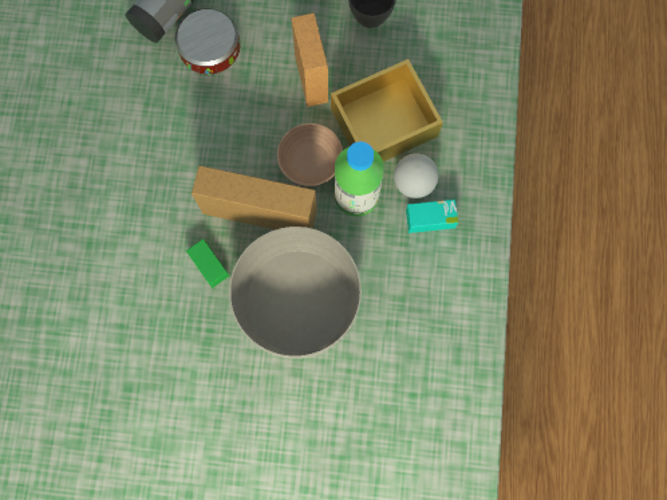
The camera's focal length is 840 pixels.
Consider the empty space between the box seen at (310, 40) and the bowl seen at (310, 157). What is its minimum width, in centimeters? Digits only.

3.2

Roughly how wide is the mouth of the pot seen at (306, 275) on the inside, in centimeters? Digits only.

15.2

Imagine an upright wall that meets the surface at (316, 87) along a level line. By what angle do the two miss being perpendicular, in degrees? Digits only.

90

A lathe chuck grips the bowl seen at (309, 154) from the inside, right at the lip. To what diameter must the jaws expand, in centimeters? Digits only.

8.1

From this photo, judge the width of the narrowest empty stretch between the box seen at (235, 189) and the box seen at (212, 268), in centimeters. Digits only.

3.6

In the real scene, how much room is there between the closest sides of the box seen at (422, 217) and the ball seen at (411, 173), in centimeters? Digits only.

0.9

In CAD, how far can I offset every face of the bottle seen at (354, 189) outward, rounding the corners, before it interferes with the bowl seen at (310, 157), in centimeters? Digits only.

0.6

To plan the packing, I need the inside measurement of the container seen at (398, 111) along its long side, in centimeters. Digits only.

10.1

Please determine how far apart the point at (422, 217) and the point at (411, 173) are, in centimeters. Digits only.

5.7

